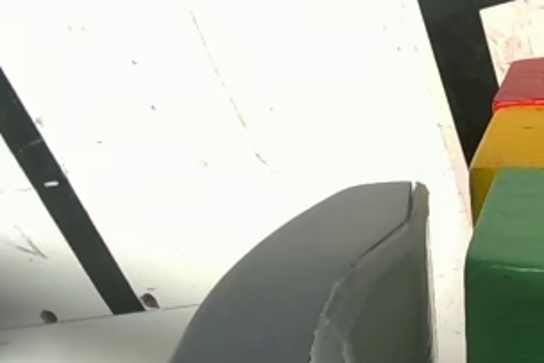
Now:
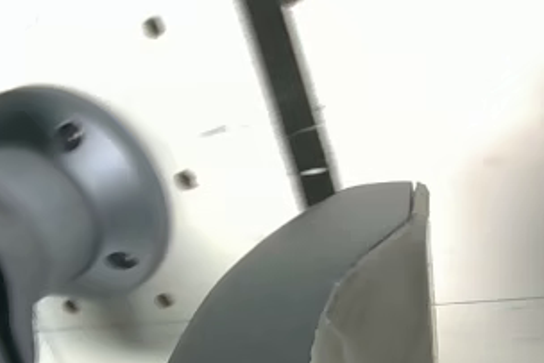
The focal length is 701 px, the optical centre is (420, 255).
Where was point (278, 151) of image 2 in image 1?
[18, 164]
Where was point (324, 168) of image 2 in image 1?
[59, 180]
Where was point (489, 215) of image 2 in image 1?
[217, 215]
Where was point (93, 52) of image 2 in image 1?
out of view
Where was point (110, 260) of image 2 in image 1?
out of view
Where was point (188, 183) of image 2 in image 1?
out of view
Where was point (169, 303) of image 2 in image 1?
out of view
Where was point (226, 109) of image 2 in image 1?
out of view
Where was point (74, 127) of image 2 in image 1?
out of view
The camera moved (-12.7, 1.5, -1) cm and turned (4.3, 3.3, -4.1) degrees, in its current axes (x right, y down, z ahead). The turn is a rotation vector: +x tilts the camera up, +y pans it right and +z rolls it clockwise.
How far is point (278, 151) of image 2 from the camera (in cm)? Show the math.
In image 1: (18, 164)
Lens distortion: small
Corrected for the turn = (18, 164) rotated by (-4.3, -3.3, 4.1) degrees = (-28, 184)
Parallax in x = -28 - 278 = -306 px
Pixels from centre = -28 - 420 = -448 px
Depth = (focal length * move right - pixels from centre * move ahead) / parallax = (701 * (-12.7) - (-448) * (-1)) / (-306) = (-8902.7 - 448) / (-306) = -9350.7 / (-306) = 30.6 cm
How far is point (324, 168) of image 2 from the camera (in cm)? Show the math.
In image 1: (59, 180)
Lens distortion: small
Corrected for the turn = (59, 180) rotated by (-4.3, -3.3, 4.1) degrees = (14, 204)
Parallax in x = 14 - 324 = -310 px
Pixels from centre = 14 - 420 = -406 px
Depth = (focal length * move right - pixels from centre * move ahead) / parallax = (701 * (-12.7) - (-406) * (-1)) / (-310) = (-8902.7 - 406) / (-310) = -9308.7 / (-310) = 30.0 cm
